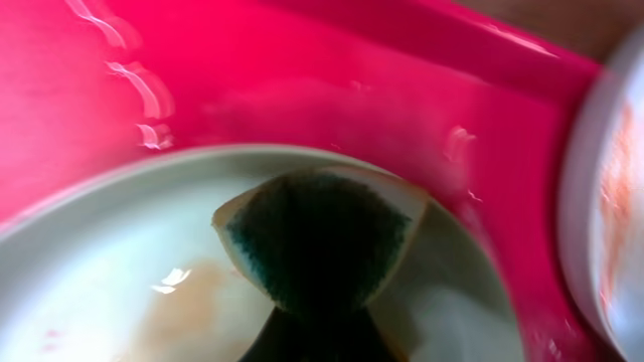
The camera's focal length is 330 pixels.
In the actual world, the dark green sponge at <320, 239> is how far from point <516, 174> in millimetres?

110 mm

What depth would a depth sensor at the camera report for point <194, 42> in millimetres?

99 mm

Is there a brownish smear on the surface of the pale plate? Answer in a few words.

Yes, there is.

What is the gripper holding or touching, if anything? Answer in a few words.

A dark green, sponge-like piece with tan edges

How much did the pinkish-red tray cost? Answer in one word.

Unknown

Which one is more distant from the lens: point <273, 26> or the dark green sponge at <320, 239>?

point <273, 26>

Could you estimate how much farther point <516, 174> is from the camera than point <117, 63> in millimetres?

51 mm

